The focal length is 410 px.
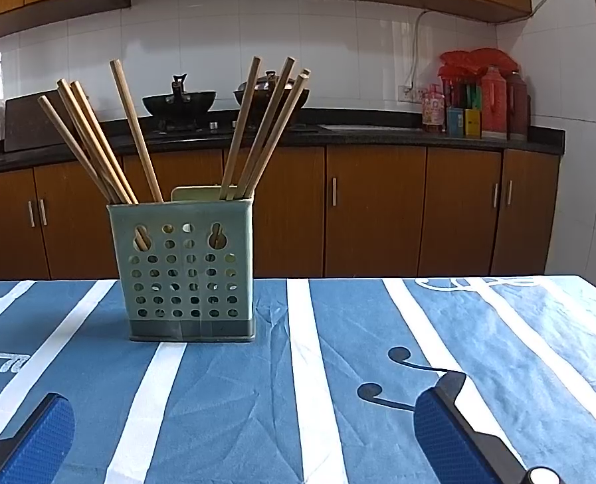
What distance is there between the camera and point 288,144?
58.30 inches

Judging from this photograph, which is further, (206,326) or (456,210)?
(456,210)

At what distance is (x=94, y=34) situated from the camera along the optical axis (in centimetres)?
172.3

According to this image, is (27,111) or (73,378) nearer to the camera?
(73,378)

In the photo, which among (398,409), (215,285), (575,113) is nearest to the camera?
(398,409)

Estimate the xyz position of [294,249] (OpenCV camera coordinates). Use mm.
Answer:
(-15, 31, 1607)

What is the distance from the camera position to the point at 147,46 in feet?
5.877

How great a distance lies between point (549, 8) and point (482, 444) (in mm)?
2230

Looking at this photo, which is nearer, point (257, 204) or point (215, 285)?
point (215, 285)

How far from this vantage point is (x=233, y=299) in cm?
38.3

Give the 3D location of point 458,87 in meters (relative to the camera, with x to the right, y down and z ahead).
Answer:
(0.852, -0.810, 1.923)

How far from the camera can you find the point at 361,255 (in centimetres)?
165.5

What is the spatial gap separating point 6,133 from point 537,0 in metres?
2.827

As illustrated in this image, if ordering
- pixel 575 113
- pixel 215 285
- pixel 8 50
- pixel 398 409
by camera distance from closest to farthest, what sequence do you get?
1. pixel 398 409
2. pixel 215 285
3. pixel 575 113
4. pixel 8 50

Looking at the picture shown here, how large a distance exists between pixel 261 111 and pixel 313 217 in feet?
1.659

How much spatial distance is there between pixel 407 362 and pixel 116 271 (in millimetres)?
1425

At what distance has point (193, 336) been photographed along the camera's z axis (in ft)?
1.282

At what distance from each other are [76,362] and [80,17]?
6.794 ft

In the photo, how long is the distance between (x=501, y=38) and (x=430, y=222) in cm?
131.6

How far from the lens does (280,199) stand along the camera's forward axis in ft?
5.047

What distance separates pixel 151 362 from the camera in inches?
13.87

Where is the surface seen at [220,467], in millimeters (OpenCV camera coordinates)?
(-48, 148, 238)

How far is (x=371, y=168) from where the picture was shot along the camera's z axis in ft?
5.086
